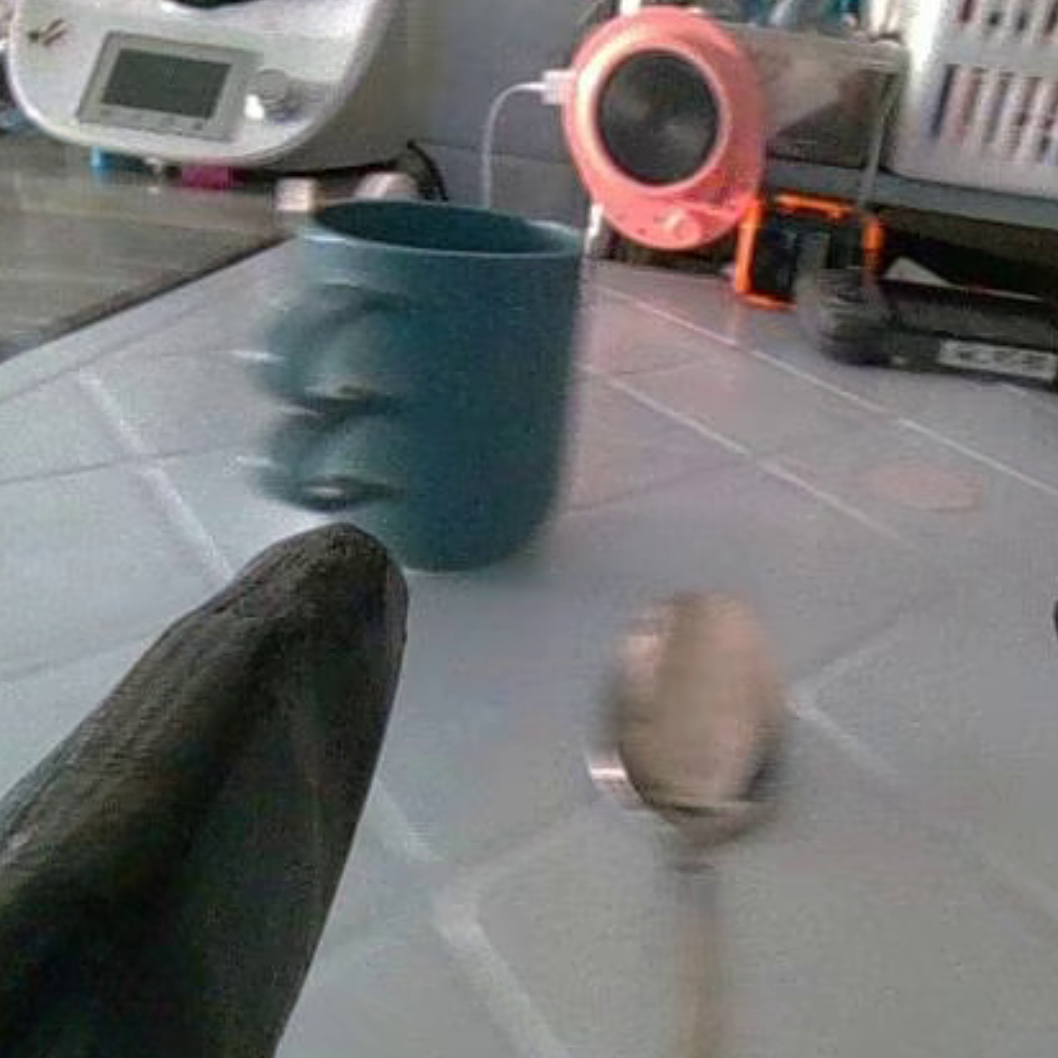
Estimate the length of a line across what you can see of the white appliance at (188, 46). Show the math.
Actual span ≈ 30.0 cm
Opposite edges: (11, 46), (408, 46)
Apparent span = 408 - 11 = 397 px
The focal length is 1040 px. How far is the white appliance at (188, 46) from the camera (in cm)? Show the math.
Depth = focal length · actual span / apparent span = 1040 · 30.0 / 397 = 78.6 cm
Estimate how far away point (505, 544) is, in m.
0.289
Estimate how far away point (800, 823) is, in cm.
21.4
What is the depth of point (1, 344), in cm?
46.0
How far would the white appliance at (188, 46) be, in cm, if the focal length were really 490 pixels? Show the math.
Depth = focal length · actual span / apparent span = 490 · 30.0 / 397 = 37.0 cm
